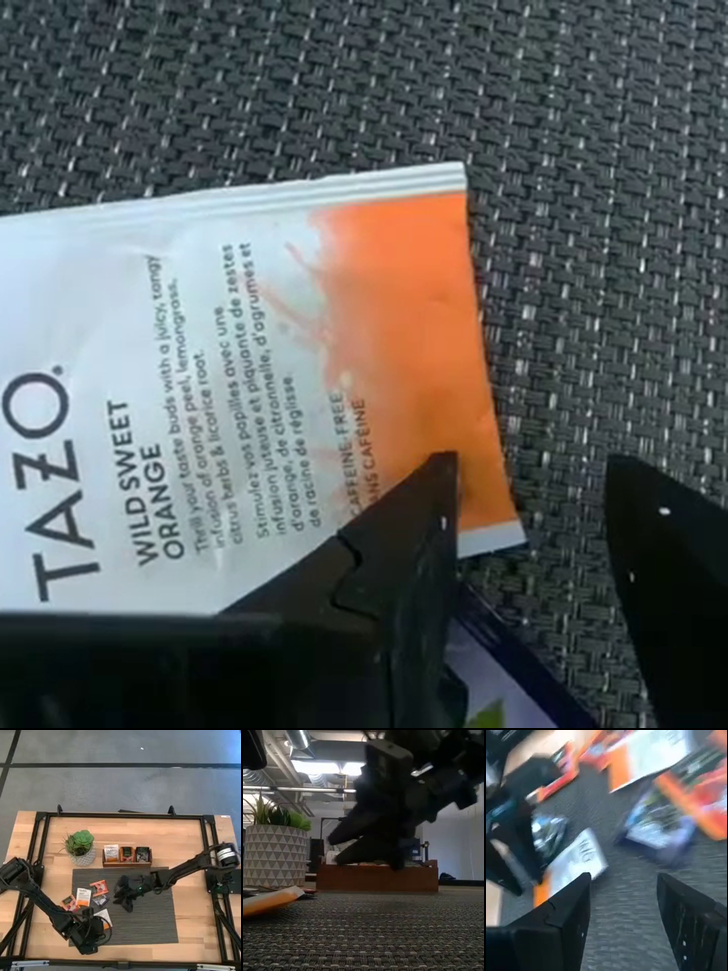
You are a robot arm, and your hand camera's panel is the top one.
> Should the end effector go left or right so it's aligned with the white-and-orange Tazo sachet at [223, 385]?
Left
